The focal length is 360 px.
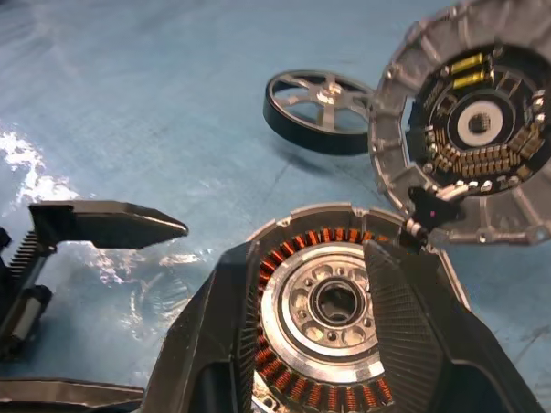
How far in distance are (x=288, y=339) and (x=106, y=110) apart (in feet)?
1.123

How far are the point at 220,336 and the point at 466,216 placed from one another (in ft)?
0.447

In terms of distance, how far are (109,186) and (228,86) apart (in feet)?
0.523

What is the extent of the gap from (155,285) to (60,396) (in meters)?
0.102

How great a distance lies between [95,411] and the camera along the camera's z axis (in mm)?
131

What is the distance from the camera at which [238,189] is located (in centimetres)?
27.4

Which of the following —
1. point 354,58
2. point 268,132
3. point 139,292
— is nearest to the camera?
point 139,292

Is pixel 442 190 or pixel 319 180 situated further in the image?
pixel 319 180

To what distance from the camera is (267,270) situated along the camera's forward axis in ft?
0.619

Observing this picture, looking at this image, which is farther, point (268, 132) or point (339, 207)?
point (268, 132)

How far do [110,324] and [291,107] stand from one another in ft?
0.652

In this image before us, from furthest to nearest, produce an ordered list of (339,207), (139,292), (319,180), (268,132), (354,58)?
1. (354,58)
2. (268,132)
3. (319,180)
4. (139,292)
5. (339,207)

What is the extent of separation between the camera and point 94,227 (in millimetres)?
193

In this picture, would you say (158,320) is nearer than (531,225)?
No

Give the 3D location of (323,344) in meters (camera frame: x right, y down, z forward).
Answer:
(0.021, 0.060, 0.156)

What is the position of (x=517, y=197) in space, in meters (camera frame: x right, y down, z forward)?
(0.096, -0.003, 0.143)

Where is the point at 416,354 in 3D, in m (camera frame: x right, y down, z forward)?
(0.027, 0.029, 0.069)

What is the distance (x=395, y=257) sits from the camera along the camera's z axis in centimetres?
8.7

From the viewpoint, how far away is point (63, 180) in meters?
0.321

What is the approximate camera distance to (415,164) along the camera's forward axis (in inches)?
7.03

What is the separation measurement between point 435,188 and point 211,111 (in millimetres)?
240

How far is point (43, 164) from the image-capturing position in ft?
1.125

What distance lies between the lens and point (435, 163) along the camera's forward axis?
0.563 ft
